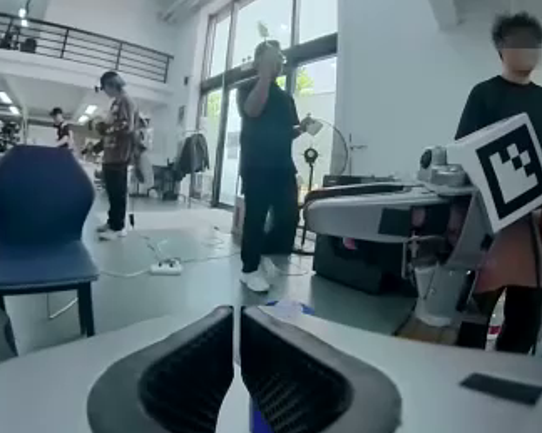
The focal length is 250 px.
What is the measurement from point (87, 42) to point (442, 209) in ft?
22.100

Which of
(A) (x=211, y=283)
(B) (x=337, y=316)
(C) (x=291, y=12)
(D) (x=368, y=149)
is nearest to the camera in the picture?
(B) (x=337, y=316)

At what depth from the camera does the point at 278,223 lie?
8.852 ft

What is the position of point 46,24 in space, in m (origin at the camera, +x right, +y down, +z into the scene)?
(-4.684, -3.985, 3.114)

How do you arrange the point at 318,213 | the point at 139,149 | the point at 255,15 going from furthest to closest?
the point at 255,15, the point at 139,149, the point at 318,213

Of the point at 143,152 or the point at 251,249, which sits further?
the point at 143,152

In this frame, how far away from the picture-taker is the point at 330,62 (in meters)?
3.108

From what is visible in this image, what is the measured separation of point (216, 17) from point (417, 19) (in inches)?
174.53

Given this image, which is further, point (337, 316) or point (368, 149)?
point (368, 149)

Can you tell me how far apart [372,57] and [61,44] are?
20.438 feet

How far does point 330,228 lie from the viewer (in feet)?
0.640

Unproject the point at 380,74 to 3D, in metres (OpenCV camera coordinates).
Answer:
(1.238, -1.505, 2.420)

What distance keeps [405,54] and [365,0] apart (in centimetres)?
93.0

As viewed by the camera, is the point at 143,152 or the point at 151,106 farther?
the point at 151,106

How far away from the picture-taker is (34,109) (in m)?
5.153

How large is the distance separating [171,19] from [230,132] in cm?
364.8

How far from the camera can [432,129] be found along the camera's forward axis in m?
2.173

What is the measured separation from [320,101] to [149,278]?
305.2cm

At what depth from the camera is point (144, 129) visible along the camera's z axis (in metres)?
2.251

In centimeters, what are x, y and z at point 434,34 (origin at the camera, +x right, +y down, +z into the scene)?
(170.8, -174.6, 195.8)

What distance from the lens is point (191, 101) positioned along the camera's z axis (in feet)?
15.851

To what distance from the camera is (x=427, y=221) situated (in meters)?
0.173

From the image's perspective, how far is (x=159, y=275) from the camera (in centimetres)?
174.1
